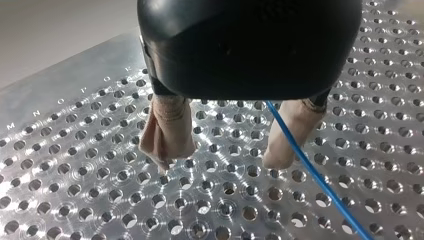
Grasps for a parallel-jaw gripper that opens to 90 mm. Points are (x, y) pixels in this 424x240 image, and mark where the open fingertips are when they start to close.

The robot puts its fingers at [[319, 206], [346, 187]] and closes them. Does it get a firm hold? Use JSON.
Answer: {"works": false, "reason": "misses"}

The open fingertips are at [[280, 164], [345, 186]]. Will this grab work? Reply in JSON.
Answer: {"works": true}

